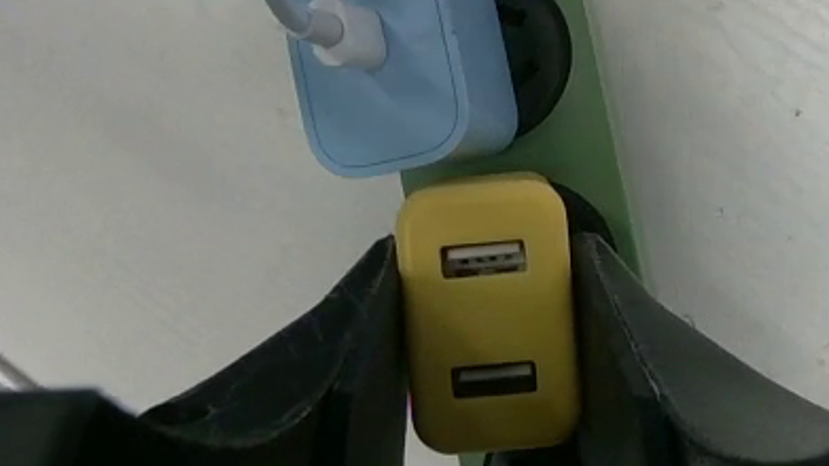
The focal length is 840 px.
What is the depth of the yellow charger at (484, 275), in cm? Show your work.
Real size ≈ 4.0 cm
Opposite edges: (476, 179), (501, 447)
Size in pixels = √((501 − 476)² + (447 − 179)²) = 269 px
Distance from the camera = focal length × real size ÷ size in pixels = 840 × 4.0 ÷ 269 = 12.5 cm
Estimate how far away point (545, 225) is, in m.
0.13
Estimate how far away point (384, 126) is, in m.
0.14
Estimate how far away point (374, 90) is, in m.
0.14
